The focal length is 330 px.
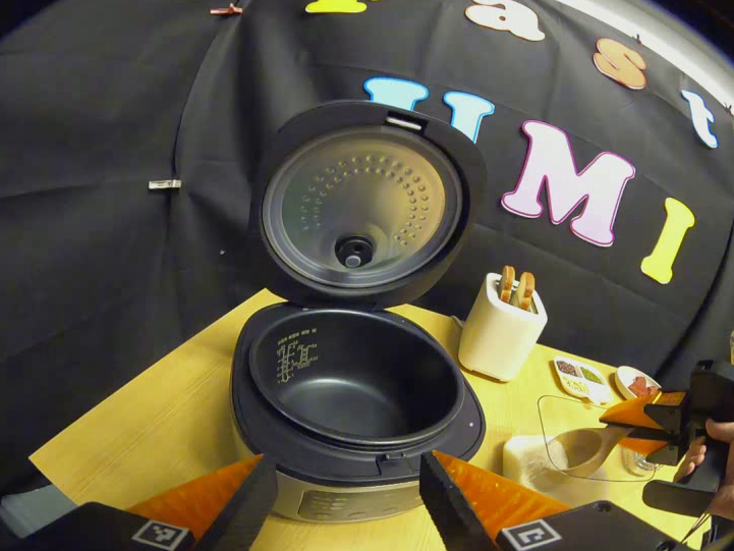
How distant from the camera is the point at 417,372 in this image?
35.6 cm

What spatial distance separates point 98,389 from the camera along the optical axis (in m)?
0.617

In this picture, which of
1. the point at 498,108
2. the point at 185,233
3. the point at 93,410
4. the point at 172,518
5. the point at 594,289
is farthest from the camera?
the point at 185,233

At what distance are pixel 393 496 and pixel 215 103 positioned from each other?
3.545 feet

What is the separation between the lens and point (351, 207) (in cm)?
32.7

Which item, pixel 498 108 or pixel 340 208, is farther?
pixel 498 108

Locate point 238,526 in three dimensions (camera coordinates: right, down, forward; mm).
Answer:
(-43, 94, 71)

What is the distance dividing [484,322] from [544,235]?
0.399 metres

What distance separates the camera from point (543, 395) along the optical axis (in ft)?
1.765

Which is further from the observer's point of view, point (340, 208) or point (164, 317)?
point (164, 317)

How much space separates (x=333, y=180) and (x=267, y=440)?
0.854 ft

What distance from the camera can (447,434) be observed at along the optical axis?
231 millimetres

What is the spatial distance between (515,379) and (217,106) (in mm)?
1118

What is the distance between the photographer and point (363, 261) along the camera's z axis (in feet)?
1.167

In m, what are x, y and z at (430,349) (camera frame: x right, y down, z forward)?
(0.071, 0.092, 0.346)

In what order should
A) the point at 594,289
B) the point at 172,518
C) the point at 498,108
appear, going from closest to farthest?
the point at 172,518
the point at 498,108
the point at 594,289

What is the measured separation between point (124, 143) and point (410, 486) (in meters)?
0.934

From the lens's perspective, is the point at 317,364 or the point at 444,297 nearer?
the point at 317,364

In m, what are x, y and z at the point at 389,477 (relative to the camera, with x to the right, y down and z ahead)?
(0.017, 0.153, 0.180)

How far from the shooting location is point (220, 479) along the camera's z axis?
0.318 feet

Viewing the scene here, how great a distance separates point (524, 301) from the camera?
546 mm

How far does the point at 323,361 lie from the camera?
1.298ft

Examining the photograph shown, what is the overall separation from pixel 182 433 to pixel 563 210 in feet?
3.142
